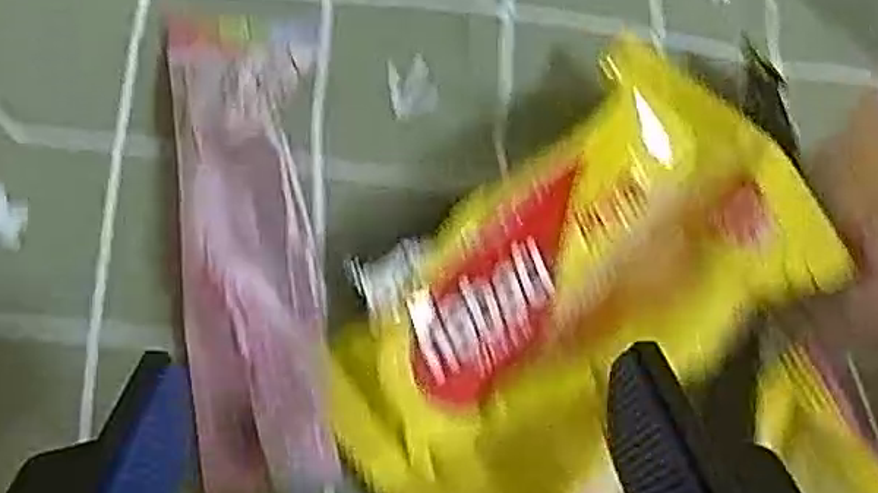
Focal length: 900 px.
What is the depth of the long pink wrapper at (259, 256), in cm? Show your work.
Real size ≈ 3.0 cm
Endpoints: (178, 261), (317, 254)
Size in the image = √((317 - 178)² + (261 - 254)²) = 139 px
Distance = focal length · real size / size in the image = 900 · 3.0 / 139 = 19.4 cm
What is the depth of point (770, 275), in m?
0.196
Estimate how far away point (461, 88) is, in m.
0.236
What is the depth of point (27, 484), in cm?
8.6
